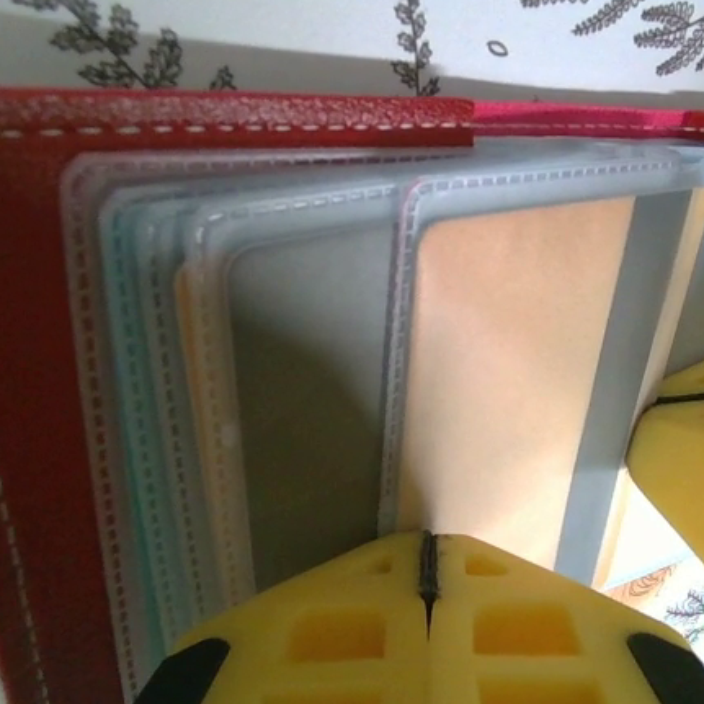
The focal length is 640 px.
What offset, measured in the gripper's frame, separates the fingertips from the tan credit card at (521, 363) (meters)? Answer: right 0.013, up 0.029, forward 0.009
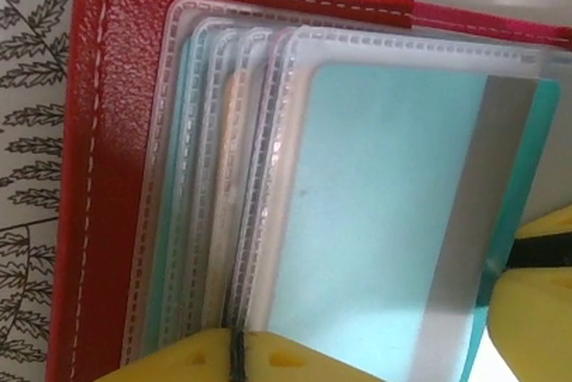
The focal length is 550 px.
What offset, measured in the gripper's frame, separates the fingertips from the open red card holder at (103, 171) (meters)? Answer: left 0.019, up 0.036, forward 0.001
